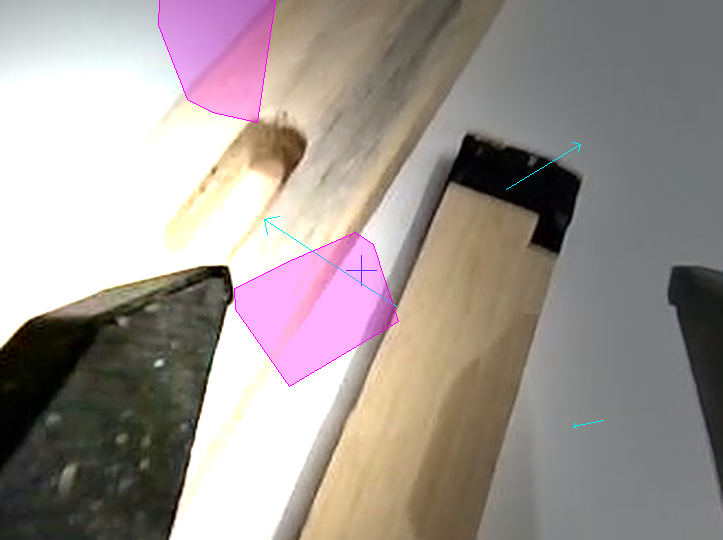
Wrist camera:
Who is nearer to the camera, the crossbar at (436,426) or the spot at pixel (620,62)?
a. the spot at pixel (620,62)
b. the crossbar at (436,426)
b.
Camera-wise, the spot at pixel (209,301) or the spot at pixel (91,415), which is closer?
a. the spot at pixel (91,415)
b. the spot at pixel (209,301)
a.
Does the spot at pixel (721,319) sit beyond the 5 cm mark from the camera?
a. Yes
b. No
a.
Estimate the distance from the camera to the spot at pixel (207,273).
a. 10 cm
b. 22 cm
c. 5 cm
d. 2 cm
a.
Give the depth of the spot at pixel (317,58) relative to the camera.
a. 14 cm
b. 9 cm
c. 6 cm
a.
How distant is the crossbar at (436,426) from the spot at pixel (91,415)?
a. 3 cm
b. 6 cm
b.
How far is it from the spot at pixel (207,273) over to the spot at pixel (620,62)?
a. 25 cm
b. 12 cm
b.
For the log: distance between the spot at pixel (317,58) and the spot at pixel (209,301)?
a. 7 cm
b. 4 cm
a.
